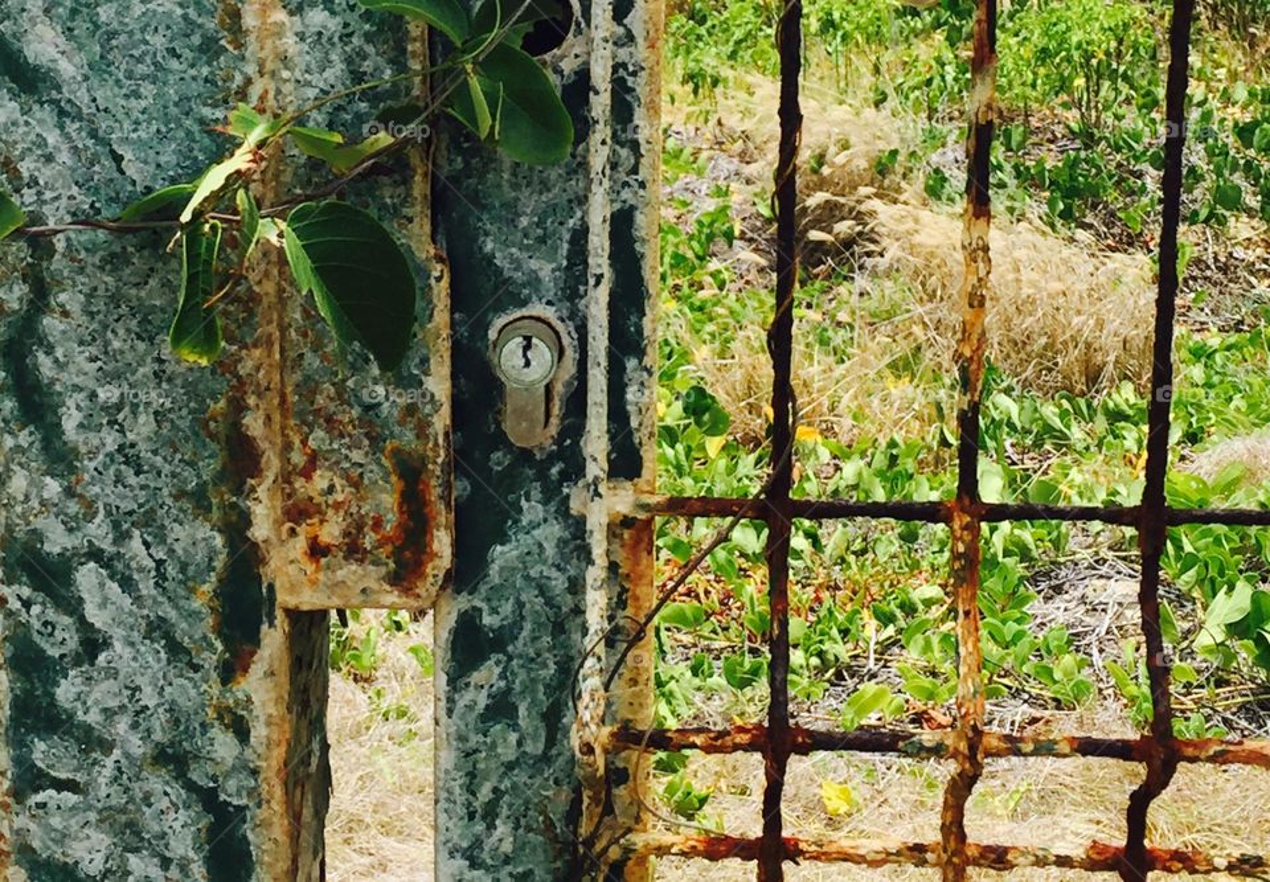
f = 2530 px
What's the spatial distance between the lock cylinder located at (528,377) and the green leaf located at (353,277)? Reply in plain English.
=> Around 55 mm.
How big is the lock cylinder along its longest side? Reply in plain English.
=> It comes to about 34 mm.
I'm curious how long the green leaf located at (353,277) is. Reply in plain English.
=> Probably 45 mm.
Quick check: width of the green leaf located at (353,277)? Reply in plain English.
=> My estimate is 25 mm.
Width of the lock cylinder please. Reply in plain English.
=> Something like 15 mm.
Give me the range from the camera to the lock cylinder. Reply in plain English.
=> Maybe 660 mm.
